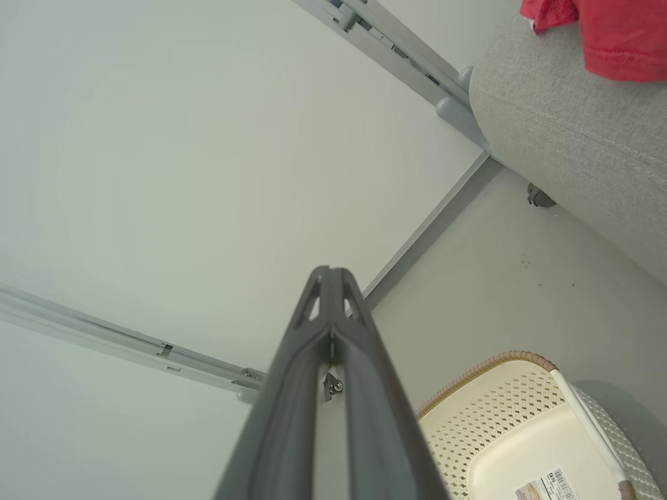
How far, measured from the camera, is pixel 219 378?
1.009 m

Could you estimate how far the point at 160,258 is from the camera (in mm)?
866

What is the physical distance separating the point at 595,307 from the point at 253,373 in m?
0.943

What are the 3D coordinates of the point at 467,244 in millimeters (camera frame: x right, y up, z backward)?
(311, 13, -805)

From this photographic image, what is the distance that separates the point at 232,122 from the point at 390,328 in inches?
25.19

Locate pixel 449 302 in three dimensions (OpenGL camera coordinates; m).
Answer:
(0.259, -0.118, -0.775)

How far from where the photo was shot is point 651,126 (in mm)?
212

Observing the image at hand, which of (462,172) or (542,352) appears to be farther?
(462,172)

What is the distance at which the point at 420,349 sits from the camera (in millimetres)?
789

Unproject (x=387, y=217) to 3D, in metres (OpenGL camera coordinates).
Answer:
(0.132, 0.081, -0.851)

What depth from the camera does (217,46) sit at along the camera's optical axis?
63.0 cm

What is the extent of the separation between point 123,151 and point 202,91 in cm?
22.5

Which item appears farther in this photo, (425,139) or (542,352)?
(425,139)

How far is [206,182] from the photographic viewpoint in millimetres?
770

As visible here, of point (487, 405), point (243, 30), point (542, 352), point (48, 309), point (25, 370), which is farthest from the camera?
point (48, 309)

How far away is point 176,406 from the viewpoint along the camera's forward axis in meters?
0.876

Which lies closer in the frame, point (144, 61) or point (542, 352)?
point (542, 352)

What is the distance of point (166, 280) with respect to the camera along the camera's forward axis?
35.58 inches

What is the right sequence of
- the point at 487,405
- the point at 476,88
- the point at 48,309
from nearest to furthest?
the point at 476,88 → the point at 487,405 → the point at 48,309

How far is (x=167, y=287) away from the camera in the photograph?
91.7 centimetres

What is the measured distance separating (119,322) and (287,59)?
855mm

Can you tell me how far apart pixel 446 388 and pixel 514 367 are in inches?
3.76

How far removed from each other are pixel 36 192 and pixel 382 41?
0.827 m
